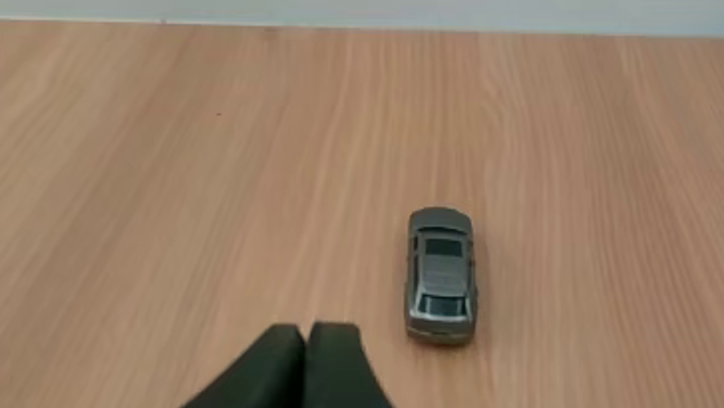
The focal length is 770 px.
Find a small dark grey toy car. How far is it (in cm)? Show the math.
Location: (442, 291)
Edge pixels: (408, 275), (474, 275)
Size in the image = 474 − 408 = 66 px
Real size ≈ 2.4 cm
Distance from the camera = focal length × real size / size in the image = 770 × 2.4 / 66 = 28.0 cm
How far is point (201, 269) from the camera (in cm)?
31.0
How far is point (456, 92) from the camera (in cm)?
41.6
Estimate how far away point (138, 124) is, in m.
0.39
